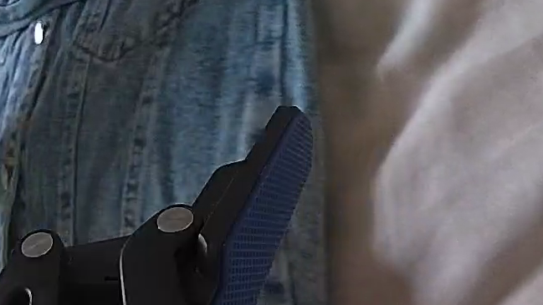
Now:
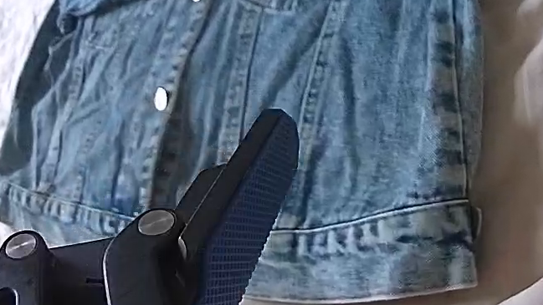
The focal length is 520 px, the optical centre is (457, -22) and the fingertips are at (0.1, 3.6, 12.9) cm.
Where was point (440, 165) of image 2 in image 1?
out of view
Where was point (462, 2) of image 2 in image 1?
[293, 57]
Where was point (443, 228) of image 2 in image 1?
out of view
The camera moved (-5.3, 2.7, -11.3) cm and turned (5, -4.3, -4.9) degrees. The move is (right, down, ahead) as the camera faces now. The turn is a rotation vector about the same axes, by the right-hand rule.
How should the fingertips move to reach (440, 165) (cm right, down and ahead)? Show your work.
In image 1: out of view, so can't triangulate
Estimated depth ≈ 22.6 cm
Right of the camera ≈ -0.8 cm
Down from the camera ≈ 8.6 cm
From the fingertips = (right, down, depth) − fingertips = (-0.8, 8.6, 22.6) − (0.1, 3.6, 12.9) = (-0.9, 5.0, 9.7) cm
Would the fingertips close on that exact spot? no
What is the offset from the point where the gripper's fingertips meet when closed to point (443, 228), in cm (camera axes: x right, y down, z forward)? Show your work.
In image 1: out of view, so can't triangulate
Estimated depth ≈ 21.2 cm
Right of the camera ≈ -0.6 cm
Down from the camera ≈ 11.1 cm
From the fingertips = (right, down, depth) − fingertips = (-0.6, 11.1, 21.2) − (0.1, 3.6, 12.9) = (-0.7, 7.5, 8.3) cm
Would the fingertips close on that exact spot? no
